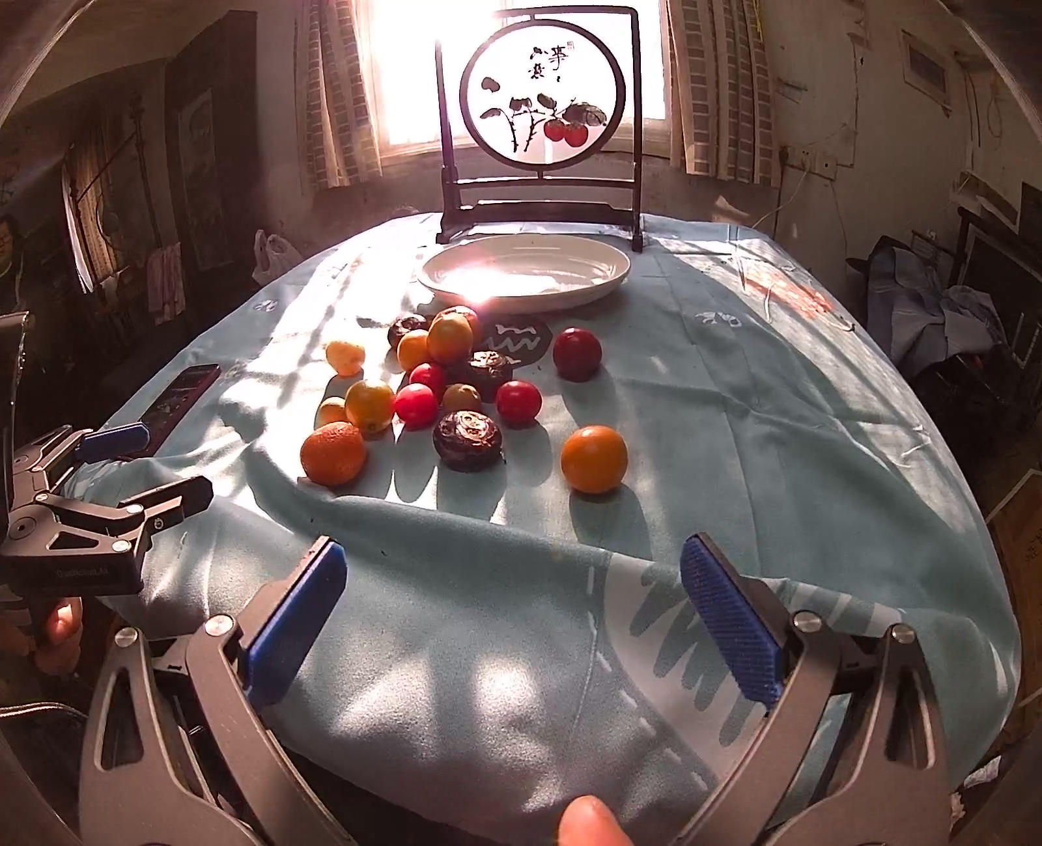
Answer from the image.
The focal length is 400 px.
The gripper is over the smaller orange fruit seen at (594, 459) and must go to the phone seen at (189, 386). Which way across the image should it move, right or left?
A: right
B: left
B: left
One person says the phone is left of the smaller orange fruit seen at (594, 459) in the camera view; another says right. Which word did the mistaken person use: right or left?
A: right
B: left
A: right
